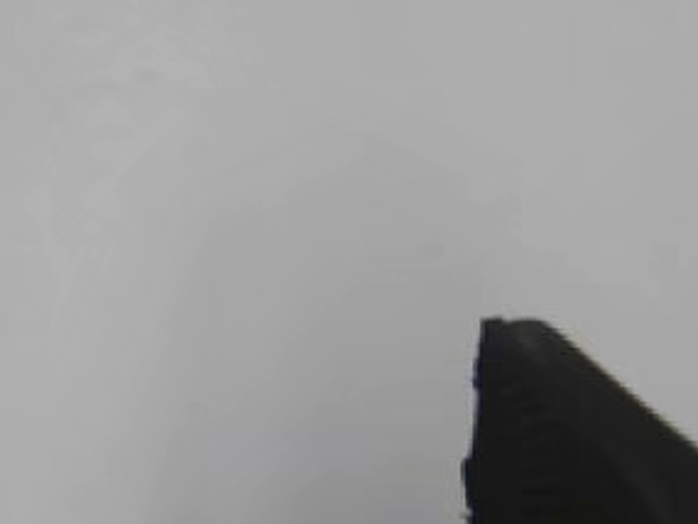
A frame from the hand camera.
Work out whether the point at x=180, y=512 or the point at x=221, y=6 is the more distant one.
The point at x=221, y=6
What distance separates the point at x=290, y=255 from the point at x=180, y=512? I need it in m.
0.097 meters
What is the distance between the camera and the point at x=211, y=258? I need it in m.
0.406 meters
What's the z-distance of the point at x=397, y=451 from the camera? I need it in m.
0.379 meters
